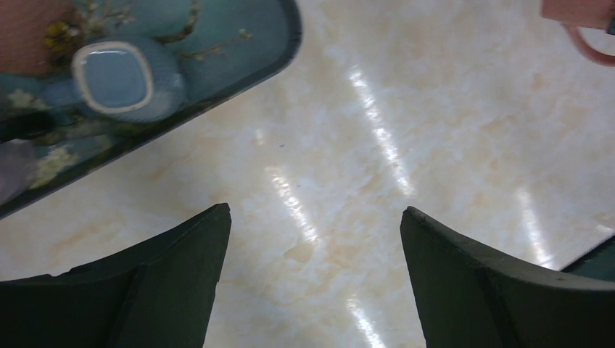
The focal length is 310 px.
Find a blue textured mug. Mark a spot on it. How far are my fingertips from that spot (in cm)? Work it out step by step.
Where the fingertips would meet: pixel (312, 214), depth ≈ 14.9 cm
Blue textured mug: pixel (127, 83), depth ≈ 19.5 cm
Forward = object depth − fingertip depth = 19.5 − 14.9 = 4.6 cm
Right of the fingertips ≈ -11.6 cm
Down from the fingertips ≈ -7.6 cm
Distance = √(forward² + right² + down²) = √(4.6² + (-11.6)² + (-7.6)²) = 14.6 cm
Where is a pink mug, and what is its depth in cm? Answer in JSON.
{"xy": [596, 14], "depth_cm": 23.7}
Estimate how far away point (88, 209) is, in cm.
29.0
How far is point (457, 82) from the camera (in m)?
0.354
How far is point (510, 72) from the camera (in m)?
0.368
